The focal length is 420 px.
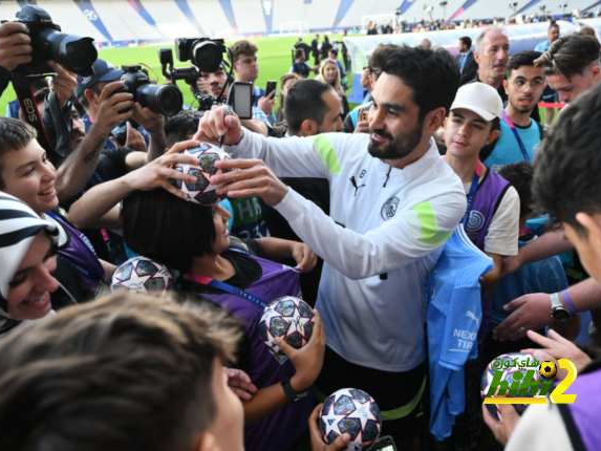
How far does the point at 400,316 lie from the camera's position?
6.23 ft

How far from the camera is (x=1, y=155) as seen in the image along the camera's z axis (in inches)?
62.1

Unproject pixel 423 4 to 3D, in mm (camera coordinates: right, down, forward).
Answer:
(13370, -24025, 45097)

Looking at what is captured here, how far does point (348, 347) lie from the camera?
1975mm

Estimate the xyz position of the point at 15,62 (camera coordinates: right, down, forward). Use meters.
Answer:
(-1.42, -0.81, 2.13)

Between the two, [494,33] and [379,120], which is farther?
[494,33]

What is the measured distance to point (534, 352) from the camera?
4.08 ft

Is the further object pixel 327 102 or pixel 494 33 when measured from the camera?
pixel 494 33

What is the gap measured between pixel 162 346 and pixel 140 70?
2.34 metres

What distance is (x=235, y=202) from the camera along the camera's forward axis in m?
2.57

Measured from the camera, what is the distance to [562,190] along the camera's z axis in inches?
31.6

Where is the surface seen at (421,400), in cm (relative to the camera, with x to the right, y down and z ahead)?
(61, 88, 210)

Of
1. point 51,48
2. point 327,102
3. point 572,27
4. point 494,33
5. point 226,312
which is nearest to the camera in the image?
point 226,312

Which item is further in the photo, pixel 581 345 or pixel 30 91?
pixel 30 91

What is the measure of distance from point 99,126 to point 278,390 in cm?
163

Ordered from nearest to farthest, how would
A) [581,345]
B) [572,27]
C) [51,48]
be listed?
[581,345] < [51,48] < [572,27]

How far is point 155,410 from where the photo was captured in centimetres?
60

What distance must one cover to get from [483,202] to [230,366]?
1620mm

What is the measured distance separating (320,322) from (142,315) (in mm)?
912

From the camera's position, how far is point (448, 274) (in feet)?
5.74

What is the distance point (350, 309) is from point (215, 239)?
743mm

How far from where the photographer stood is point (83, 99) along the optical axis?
11.3ft

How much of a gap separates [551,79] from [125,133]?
11.8 feet
